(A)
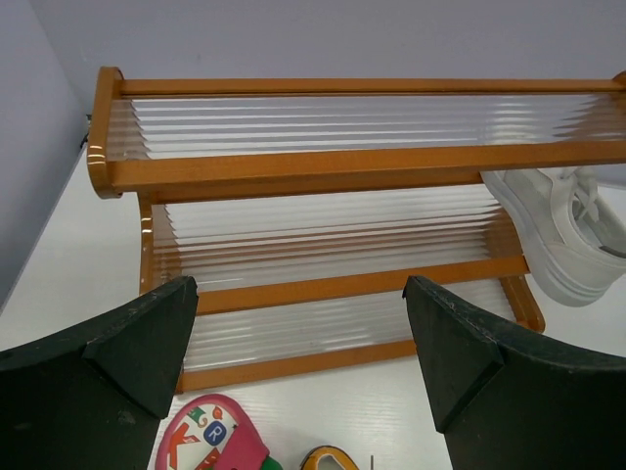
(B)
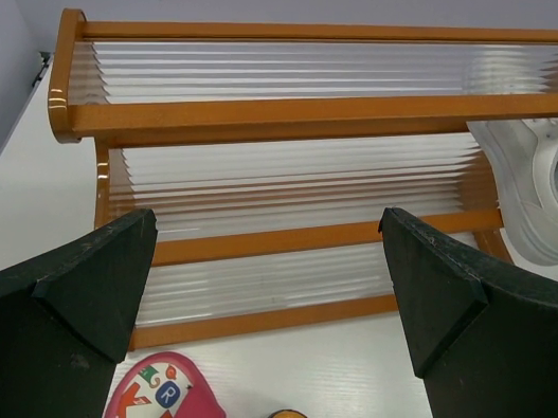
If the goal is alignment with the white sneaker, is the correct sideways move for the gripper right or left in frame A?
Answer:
Right.
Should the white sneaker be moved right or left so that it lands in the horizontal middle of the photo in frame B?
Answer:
Left.
